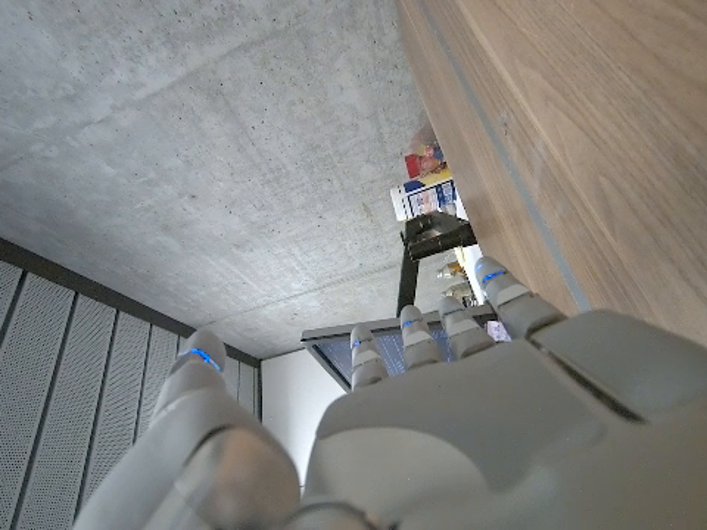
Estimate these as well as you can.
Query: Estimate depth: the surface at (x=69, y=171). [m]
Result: The surface at (x=69, y=171) sits 1.021 m from the camera.
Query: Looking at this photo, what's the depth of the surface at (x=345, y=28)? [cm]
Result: From where the picture was taken, the surface at (x=345, y=28) is about 84.9 cm away.
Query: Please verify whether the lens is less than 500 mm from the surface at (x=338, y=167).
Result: No.
